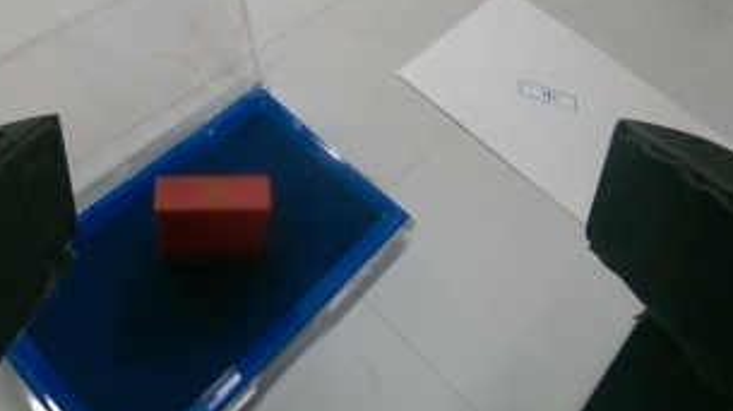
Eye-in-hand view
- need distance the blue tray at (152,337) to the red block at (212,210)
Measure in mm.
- 50mm.
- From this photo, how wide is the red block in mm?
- 32mm.
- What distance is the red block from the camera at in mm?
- 150mm.
